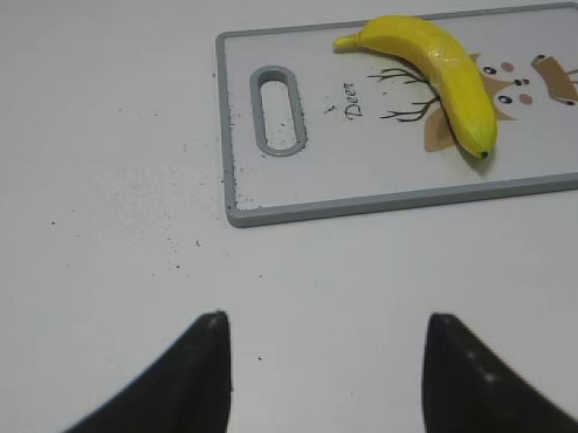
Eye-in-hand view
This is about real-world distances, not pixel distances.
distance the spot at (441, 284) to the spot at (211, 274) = 156mm
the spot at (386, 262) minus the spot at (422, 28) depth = -94mm
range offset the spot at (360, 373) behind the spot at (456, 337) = 241mm
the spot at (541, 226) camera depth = 400mm
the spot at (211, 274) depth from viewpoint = 398mm
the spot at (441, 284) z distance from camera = 378mm
